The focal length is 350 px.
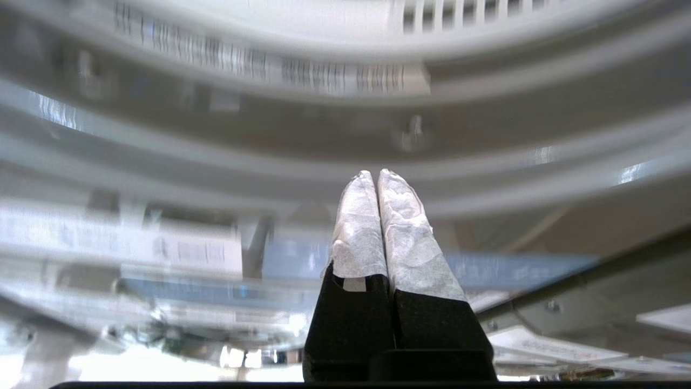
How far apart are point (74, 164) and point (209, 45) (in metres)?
0.103

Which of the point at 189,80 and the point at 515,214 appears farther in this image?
the point at 515,214

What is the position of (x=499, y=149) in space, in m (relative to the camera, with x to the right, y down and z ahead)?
(0.088, -0.027, 0.206)

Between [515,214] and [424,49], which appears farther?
[515,214]

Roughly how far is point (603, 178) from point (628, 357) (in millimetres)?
543

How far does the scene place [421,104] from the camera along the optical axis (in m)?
0.183

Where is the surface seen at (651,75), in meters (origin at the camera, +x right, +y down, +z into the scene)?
(0.142, -0.056, 0.164)

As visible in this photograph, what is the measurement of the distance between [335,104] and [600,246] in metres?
0.247

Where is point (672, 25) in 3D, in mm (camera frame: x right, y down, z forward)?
(137, -71, 148)

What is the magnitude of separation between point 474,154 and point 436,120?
3.7 cm

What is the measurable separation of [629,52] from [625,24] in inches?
0.56

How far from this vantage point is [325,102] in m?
0.181

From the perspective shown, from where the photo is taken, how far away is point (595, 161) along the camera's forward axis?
0.201m

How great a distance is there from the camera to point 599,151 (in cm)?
19.7

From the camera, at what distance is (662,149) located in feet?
0.619

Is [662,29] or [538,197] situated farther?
[538,197]

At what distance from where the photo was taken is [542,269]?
1.005ft

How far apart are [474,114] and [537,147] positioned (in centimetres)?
4.8

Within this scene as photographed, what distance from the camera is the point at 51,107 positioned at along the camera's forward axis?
0.178 metres

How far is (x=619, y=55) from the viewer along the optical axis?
0.159 meters

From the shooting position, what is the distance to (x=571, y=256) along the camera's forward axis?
294 mm
